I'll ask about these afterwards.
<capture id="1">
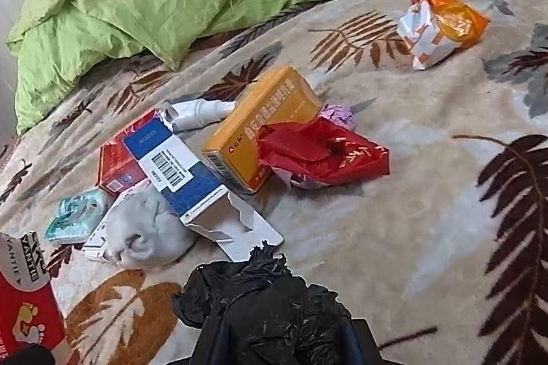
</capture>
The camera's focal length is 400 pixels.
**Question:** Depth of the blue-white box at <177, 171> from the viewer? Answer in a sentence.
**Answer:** That's 25.9 cm.

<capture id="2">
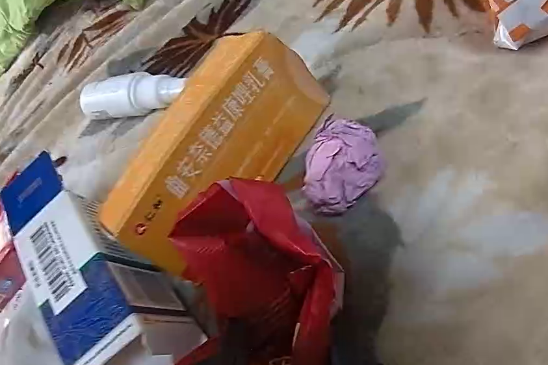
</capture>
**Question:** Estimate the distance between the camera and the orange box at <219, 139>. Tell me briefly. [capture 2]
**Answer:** About 14.8 cm.

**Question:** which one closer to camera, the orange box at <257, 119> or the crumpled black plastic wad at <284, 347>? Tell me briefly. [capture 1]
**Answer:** The crumpled black plastic wad.

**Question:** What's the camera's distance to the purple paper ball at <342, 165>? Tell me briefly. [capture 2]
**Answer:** Roughly 13.8 cm.

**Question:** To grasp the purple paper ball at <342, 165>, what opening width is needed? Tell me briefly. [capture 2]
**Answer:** roughly 2.8 cm

